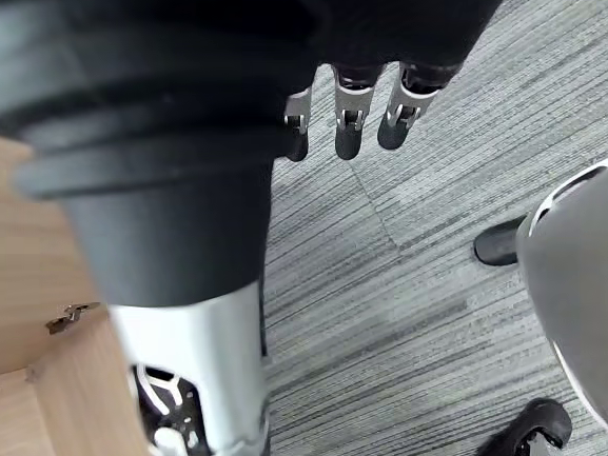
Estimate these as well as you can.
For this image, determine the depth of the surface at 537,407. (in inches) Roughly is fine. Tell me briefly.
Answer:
Looking through the camera, the surface at 537,407 is about 18 inches away.
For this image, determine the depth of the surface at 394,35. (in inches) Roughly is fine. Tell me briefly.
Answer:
Looking through the camera, the surface at 394,35 is about 3 inches away.
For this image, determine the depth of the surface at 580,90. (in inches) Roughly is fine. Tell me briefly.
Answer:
Looking through the camera, the surface at 580,90 is about 19 inches away.
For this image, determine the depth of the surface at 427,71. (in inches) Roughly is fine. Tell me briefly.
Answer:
Looking through the camera, the surface at 427,71 is about 4 inches away.
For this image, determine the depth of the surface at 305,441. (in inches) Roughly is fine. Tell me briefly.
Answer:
Looking through the camera, the surface at 305,441 is about 24 inches away.
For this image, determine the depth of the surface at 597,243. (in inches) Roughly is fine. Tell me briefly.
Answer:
Looking through the camera, the surface at 597,243 is about 6 inches away.
